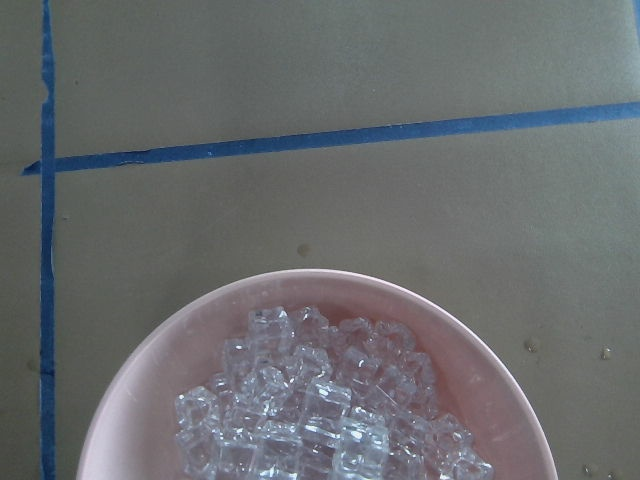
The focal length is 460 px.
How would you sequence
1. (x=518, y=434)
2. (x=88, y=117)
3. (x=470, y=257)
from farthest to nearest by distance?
1. (x=88, y=117)
2. (x=470, y=257)
3. (x=518, y=434)

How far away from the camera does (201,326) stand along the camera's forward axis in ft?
0.736

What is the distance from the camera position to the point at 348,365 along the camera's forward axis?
0.251 metres

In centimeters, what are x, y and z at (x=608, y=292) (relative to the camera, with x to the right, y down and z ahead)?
(17.8, 3.4, 28.6)

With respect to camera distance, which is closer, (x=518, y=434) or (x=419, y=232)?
(x=518, y=434)

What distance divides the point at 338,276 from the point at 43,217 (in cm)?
23.2

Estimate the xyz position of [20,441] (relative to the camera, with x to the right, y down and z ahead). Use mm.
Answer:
(-198, 134, 303)

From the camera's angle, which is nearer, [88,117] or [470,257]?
[470,257]

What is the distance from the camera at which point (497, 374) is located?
192 millimetres

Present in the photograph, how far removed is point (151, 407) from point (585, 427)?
252 millimetres

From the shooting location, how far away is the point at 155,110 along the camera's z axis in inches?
12.59

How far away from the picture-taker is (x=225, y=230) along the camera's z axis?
0.308 metres

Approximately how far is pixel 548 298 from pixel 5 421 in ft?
1.186

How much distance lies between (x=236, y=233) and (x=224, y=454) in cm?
13.3

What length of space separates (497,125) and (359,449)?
0.708 feet

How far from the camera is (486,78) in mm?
305

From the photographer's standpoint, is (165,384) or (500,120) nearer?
(165,384)

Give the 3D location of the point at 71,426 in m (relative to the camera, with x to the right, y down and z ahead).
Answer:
(-0.163, 0.123, 0.301)

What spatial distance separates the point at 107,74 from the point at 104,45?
0.072 ft

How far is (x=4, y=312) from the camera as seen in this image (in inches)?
12.31

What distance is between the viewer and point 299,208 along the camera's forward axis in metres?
0.306

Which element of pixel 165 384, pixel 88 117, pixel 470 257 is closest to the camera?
pixel 165 384

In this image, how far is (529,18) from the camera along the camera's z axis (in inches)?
12.11
